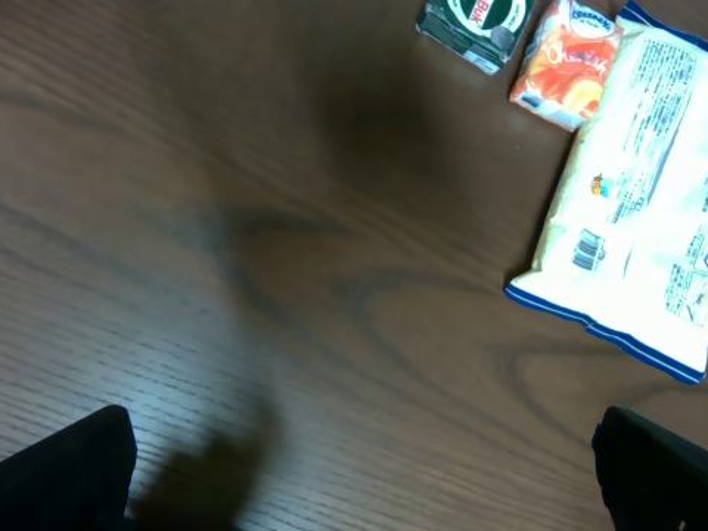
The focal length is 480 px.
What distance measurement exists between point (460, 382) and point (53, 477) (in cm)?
25.7

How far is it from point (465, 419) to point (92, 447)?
0.833 ft

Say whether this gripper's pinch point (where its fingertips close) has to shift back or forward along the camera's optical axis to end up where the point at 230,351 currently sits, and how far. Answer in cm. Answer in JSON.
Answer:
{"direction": "forward", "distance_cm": 17.4}

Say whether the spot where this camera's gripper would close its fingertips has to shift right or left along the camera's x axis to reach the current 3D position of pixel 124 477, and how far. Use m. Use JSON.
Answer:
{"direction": "left", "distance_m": 0.046}

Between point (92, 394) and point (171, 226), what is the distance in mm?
98

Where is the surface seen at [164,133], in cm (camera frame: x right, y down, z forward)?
(-10.6, -7.4, 26.8)

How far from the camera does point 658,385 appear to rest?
0.338 m

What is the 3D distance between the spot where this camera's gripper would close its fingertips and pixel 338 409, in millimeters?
193

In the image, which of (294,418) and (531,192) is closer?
(294,418)

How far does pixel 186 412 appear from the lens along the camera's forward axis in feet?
0.858

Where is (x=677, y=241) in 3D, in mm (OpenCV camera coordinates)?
(202, -15, 293)

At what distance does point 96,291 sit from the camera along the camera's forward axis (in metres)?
0.255

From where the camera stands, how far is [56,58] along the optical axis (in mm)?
258

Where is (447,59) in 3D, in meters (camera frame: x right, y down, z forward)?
(0.061, -0.135, 0.313)

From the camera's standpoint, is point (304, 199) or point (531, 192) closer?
point (304, 199)

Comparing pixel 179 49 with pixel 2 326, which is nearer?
pixel 2 326

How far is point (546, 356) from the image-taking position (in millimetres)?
317

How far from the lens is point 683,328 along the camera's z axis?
29.3cm

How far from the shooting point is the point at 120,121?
263 mm

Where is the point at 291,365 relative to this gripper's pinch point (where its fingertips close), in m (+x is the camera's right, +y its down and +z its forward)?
(-0.036, 0.023, 0.182)

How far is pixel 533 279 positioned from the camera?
29.7 cm

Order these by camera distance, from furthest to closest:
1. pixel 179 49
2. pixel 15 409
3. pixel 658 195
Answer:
pixel 658 195, pixel 179 49, pixel 15 409

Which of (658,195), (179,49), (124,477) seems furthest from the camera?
(658,195)

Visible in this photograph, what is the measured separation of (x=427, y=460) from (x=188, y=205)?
20.8cm

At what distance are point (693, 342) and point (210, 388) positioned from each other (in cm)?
29.6

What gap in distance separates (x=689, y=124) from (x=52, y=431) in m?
0.413

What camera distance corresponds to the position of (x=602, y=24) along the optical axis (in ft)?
1.001
